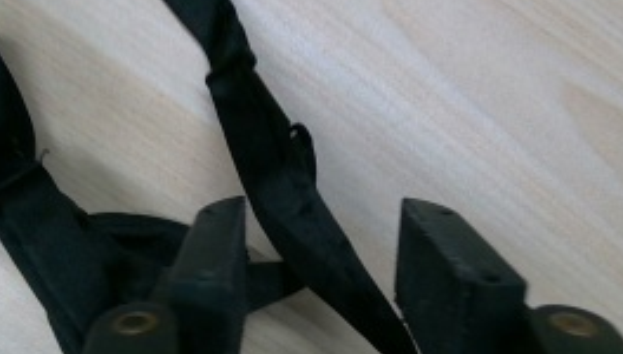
(1) Can you tell how much farther the camera is from the spot at pixel [265, 48] than from the spot at pixel [114, 348] (inches)? Number only.
Solution: 3.1
(2) From this vantage point, how far off is the spot at pixel [602, 251] (inches)? Number only.
Solution: 5.8
(3) I'd like the distance from the camera to the spot at pixel [232, 5]. Report lengths in inches. Number only.
Solution: 5.4
(4) Can you tell how far the spot at pixel [291, 140] is from the camera (inches)? Number only.
Solution: 5.3
(5) distance from camera to the spot at pixel [248, 100] (inches)? Number only.
Solution: 5.2
(6) From this vantage point, how far off is the spot at pixel [345, 211] (inches)? Number only.
Solution: 5.4
